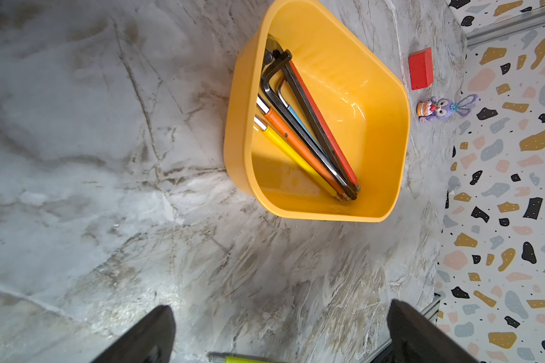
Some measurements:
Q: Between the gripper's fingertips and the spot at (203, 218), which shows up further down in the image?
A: the gripper's fingertips
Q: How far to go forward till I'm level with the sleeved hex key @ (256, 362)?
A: 8.2 centimetres
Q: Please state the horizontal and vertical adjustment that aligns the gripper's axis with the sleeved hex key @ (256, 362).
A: left 2.9 centimetres / down 19.5 centimetres
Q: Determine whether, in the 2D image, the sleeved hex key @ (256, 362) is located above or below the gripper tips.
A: below
